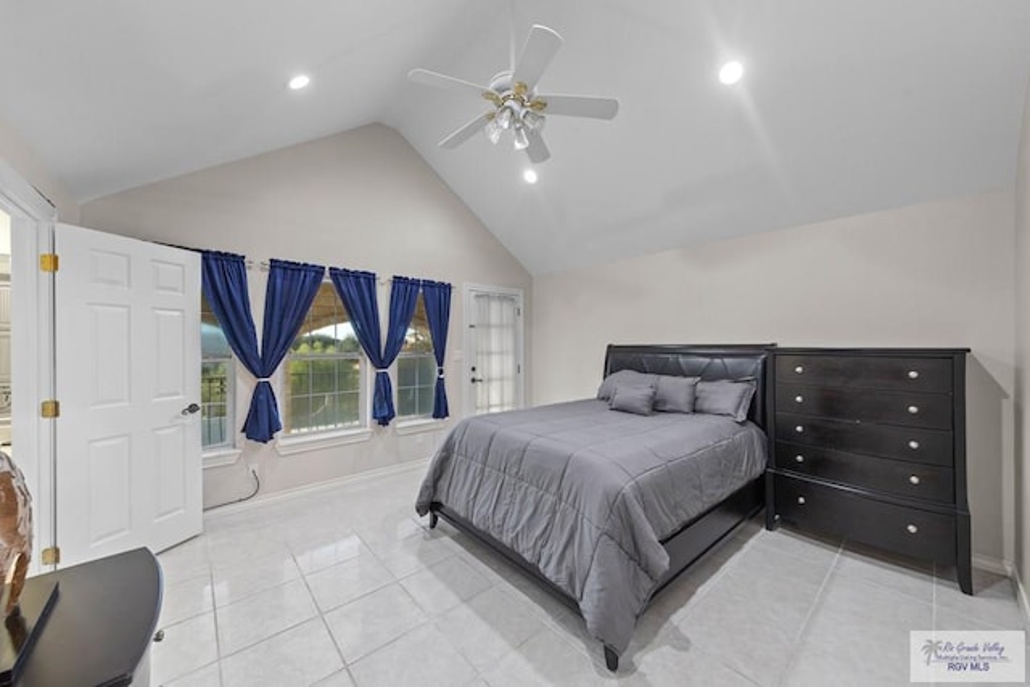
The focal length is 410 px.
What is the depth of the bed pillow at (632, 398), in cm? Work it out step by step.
Endpoints: (609, 400), (654, 400)
True size ≈ 37.2 cm
Size in pixels = 654 - 609 = 45 px
Depth = focal length * true size / size in pixels = 410 * 37.2 / 45 = 338.9 cm
